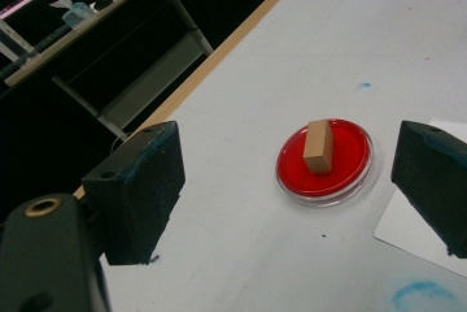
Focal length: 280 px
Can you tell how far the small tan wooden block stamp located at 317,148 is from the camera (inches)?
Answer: about 7.9 in
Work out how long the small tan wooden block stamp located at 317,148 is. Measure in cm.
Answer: about 3.9 cm
